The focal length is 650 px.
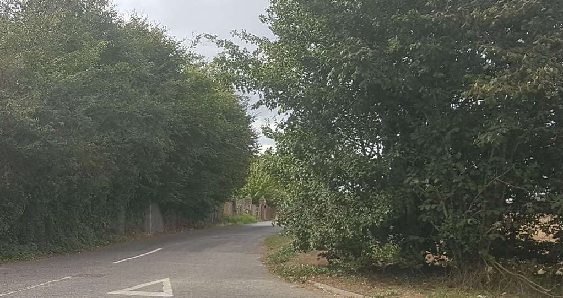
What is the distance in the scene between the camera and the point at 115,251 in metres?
21.6

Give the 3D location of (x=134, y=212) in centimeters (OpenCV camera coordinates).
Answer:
(-707, 304, 3079)

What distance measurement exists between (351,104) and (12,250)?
1136cm

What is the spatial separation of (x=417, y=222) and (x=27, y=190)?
39.6ft

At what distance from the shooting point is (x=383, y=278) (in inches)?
520

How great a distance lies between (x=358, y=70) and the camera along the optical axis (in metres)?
11.7

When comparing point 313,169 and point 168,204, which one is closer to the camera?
point 313,169

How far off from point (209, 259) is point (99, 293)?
7.35 metres

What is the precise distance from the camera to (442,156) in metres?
12.2

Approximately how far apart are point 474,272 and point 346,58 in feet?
15.0

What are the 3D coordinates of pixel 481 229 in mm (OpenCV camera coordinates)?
(3493, 1449, 12056)

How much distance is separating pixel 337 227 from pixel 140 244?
14.3 meters

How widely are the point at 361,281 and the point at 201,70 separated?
22.2 meters

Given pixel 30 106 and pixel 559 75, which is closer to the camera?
pixel 559 75

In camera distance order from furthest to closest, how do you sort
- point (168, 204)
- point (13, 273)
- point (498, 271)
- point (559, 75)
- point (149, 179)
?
1. point (168, 204)
2. point (149, 179)
3. point (13, 273)
4. point (498, 271)
5. point (559, 75)

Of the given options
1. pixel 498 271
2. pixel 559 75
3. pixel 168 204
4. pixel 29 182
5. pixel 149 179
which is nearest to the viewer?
pixel 559 75

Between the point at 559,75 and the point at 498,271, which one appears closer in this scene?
the point at 559,75

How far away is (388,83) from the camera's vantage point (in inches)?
468

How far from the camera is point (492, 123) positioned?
36.7 ft

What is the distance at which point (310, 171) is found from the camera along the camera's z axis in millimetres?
13534

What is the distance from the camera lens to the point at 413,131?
12.7 meters

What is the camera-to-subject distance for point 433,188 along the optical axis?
12.1 meters

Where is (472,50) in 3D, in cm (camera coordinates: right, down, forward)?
(318, -163, 1164)
